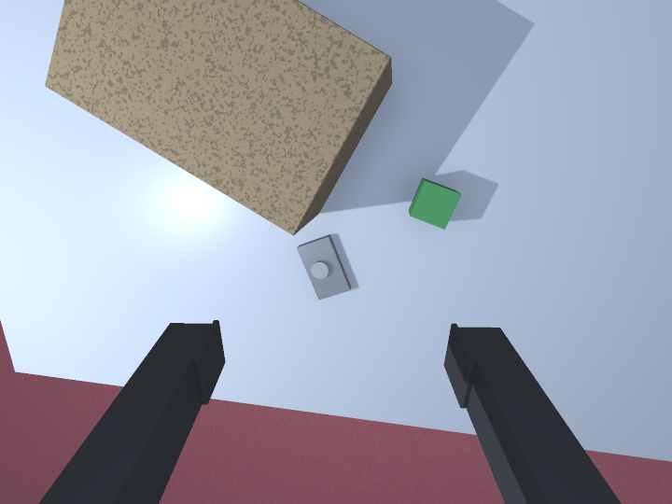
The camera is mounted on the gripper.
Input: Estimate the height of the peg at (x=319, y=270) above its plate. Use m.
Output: around 0.006 m
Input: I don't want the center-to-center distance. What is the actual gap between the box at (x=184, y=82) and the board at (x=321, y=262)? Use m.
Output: around 0.027 m
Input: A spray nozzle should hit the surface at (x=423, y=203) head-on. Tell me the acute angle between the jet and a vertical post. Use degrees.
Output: around 0 degrees
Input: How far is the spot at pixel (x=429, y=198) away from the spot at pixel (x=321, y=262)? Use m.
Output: around 0.143 m
